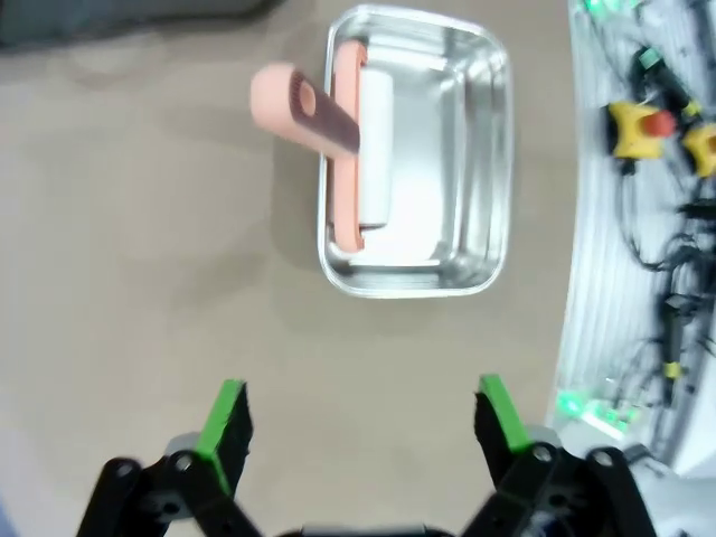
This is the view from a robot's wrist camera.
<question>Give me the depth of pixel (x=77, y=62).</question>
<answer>229 millimeters, roughly.</answer>
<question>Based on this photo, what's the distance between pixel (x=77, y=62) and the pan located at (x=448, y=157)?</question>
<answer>Estimated: 304 millimeters.</answer>
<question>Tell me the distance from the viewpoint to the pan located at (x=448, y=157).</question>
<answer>Somewhere near 304 millimeters.</answer>
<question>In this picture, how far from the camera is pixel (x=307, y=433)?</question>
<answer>318 millimeters or so.</answer>
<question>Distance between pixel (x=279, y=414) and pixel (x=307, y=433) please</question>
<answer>Looks like 30 millimeters.</answer>
